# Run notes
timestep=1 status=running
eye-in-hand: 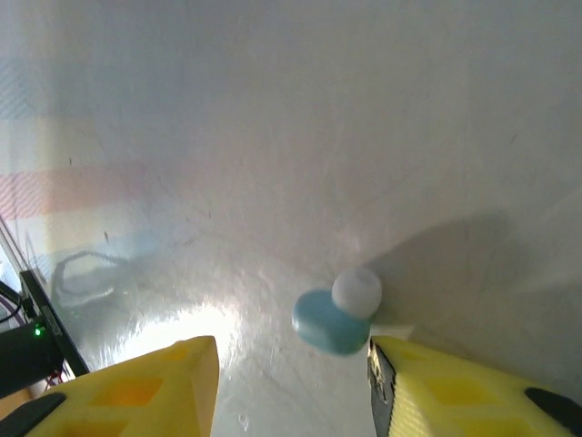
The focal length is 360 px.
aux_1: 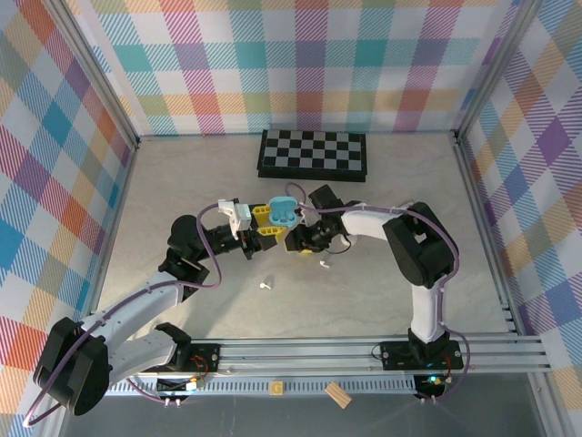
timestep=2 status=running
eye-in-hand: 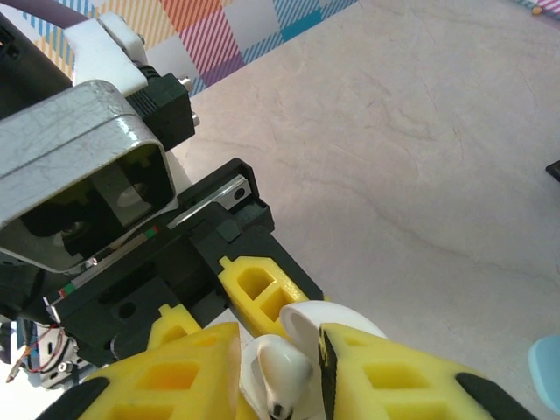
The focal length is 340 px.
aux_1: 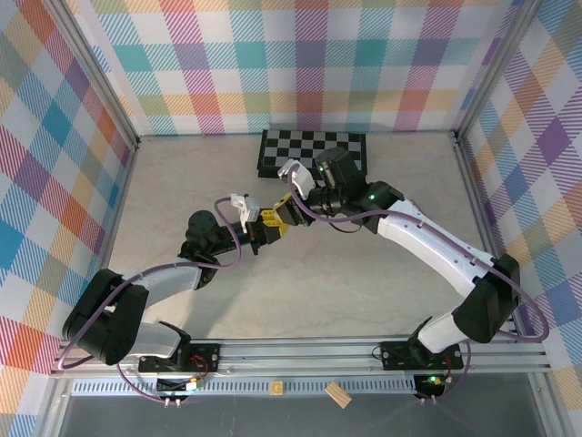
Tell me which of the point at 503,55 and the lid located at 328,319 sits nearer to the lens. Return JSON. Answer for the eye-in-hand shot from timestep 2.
{"estimate": "lid located at 328,319"}
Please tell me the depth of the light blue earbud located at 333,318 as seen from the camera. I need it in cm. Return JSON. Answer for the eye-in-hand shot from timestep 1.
{"estimate_cm": 8.8}
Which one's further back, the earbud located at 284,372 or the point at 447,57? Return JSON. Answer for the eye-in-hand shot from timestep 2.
{"estimate": "point at 447,57"}
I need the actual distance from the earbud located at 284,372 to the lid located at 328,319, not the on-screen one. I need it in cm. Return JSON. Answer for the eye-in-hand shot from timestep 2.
{"estimate_cm": 1.8}
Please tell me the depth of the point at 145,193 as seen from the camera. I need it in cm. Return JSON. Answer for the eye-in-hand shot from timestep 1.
{"estimate_cm": 16.9}
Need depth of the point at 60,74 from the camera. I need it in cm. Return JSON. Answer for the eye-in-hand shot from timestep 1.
{"estimate_cm": 21.2}
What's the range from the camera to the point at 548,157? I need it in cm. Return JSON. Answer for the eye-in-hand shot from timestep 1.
{"estimate_cm": 6.1}
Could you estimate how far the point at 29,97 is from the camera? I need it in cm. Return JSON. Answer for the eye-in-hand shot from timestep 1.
{"estimate_cm": 26.8}
